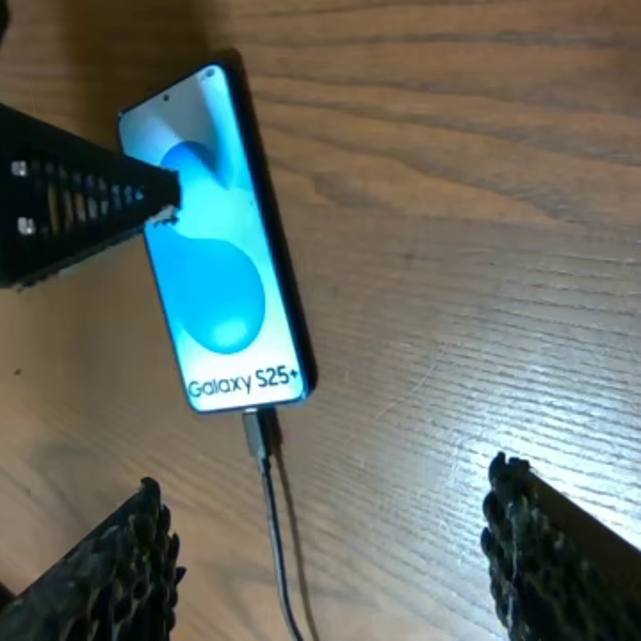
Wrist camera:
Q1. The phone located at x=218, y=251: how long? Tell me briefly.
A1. Around 15.5 cm, longest side.

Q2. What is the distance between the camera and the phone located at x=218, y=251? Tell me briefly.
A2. Estimated at 26.9 cm.

